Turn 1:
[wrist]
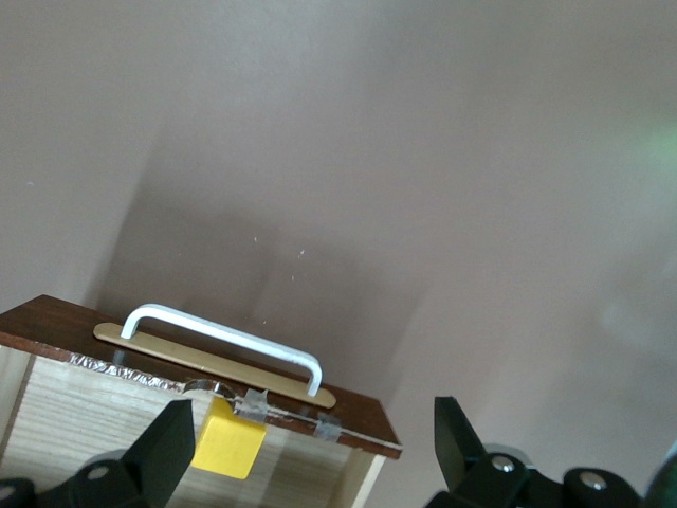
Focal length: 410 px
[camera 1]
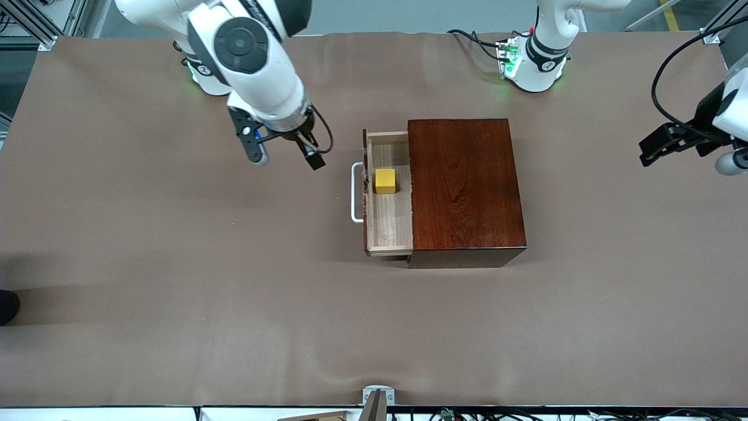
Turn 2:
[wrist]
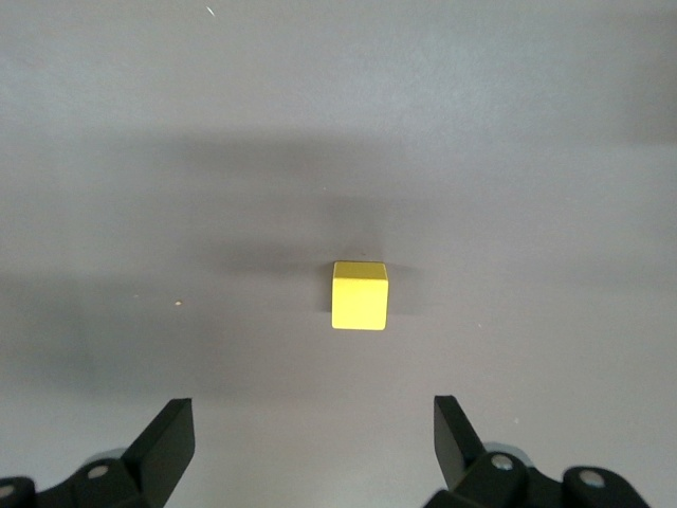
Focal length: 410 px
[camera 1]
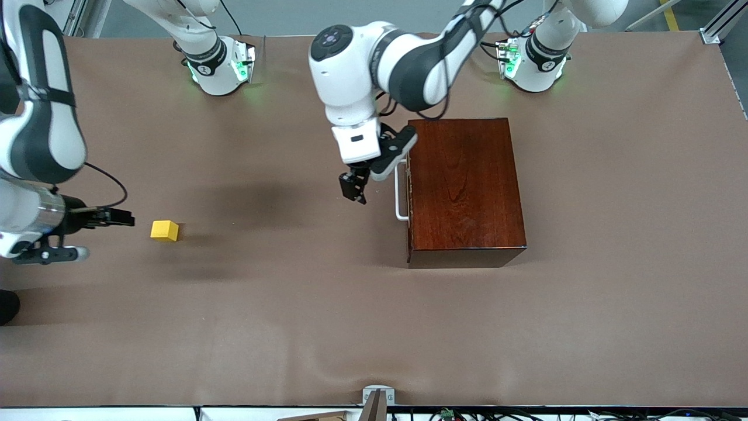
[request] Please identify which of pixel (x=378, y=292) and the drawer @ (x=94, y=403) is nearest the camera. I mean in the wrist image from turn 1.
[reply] The drawer @ (x=94, y=403).
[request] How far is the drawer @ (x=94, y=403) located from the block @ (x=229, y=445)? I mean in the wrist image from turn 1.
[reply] 13.1 cm.
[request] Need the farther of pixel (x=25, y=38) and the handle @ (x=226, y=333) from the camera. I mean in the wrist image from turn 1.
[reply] Pixel (x=25, y=38).
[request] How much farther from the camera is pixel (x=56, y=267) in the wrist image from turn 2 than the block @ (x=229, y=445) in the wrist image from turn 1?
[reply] 9.2 cm.
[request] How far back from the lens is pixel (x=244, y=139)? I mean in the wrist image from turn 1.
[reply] 43.9 cm.
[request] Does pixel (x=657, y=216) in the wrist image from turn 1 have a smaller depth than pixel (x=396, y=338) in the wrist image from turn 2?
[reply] No.
